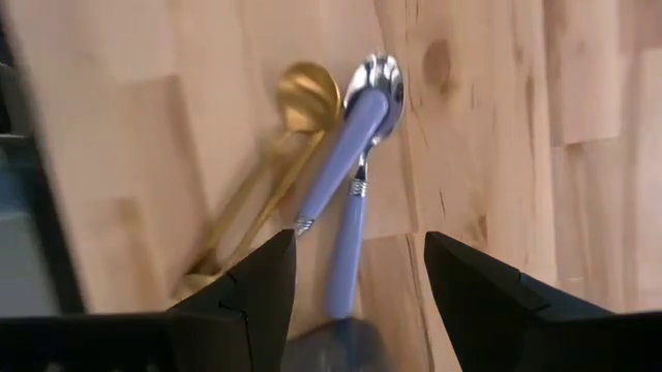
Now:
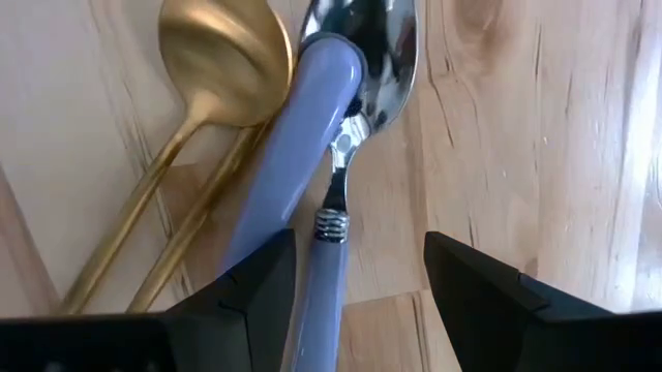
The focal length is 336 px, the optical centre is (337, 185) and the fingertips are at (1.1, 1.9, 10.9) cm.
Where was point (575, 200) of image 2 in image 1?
[506, 180]
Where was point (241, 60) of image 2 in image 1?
[316, 100]
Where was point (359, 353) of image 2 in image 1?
[374, 269]
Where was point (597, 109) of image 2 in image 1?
[513, 127]
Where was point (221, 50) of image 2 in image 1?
[307, 96]
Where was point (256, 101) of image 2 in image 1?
[322, 121]
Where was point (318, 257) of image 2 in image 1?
[350, 205]
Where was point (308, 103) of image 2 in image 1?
[358, 124]
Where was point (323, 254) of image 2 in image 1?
[353, 203]
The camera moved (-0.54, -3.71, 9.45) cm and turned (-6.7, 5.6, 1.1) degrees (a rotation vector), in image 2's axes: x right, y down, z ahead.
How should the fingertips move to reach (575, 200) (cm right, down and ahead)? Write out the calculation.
Match in image 1: (506, 180)
Lens distortion: small
With the camera's turn undone = (506, 180) rotated by (6.7, -5.6, -1.1) degrees = (467, 139)
Shift in x = 467 - 575 = -108 px
Pixels from centre = 467 - 337 = 130 px
Depth = (focal length * move right - pixels from centre * move ahead) / shift = (336 * (-0.54) - 130 * 9.45) / (-108) = (-181.44 - 1228.5) / (-108) = -1409.94 / (-108) = 13.1 cm
Right of the camera = (x - centre x) * depth / focal length = (575 - 337) * 13.1 / 336 = 9.3 cm
Down from the camera = (y - centre y) * depth / focal length = (200 - 185) * 13.1 / 336 = 0.6 cm
Offset = (right, down, depth) - fingertips = (9.3, 0.6, 13.1) - (1.1, 1.9, 10.9) = (8.2, -1.3, 2.2) cm
Would closing now pinch that exact spot? no
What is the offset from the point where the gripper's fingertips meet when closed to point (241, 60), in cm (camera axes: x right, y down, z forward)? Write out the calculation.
Match in image 1: (316, 100)
Lens distortion: small
With the camera's turn undone = (316, 100) rotated by (6.7, -5.6, -1.1) degrees = (279, 56)
Shift in x = 279 - 241 = 38 px
Pixels from centre = 279 - 337 = -58 px
Depth = (focal length * move right - pixels from centre * move ahead) / shift = (336 * (-0.54) - (-58) * 9.45) / 38 = (-181.44 - (-548.1)) / 38 = 366.66 / 38 = 9.6 cm
Right of the camera = (x - centre x) * depth / focal length = (241 - 337) * 9.6 / 336 = -2.7 cm
Down from the camera = (y - centre y) * depth / focal length = (60 - 185) * 9.6 / 336 = -3.6 cm
Offset = (right, down, depth) - fingertips = (-2.7, -3.6, 9.6) - (1.1, 1.9, 10.9) = (-3.8, -5.5, -1.3) cm
Would closing now pinch that exact spot? no
